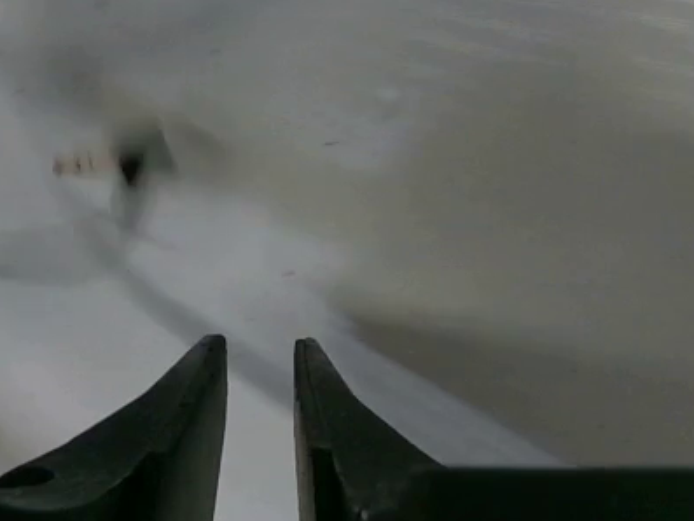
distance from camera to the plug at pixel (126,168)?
18.7 centimetres
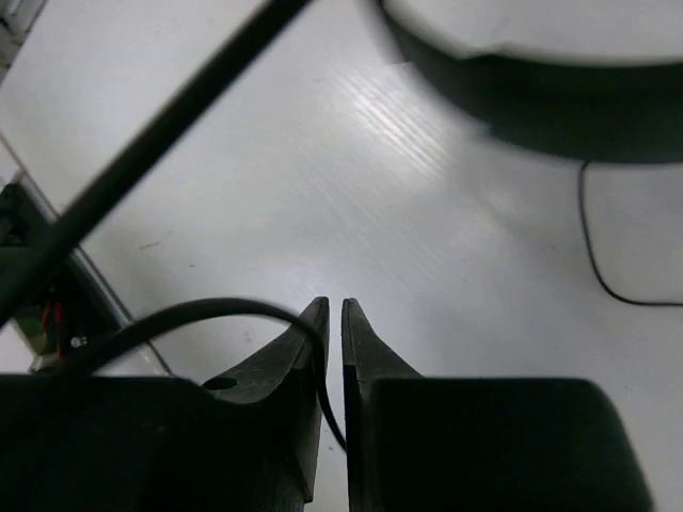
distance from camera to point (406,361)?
8.8 centimetres
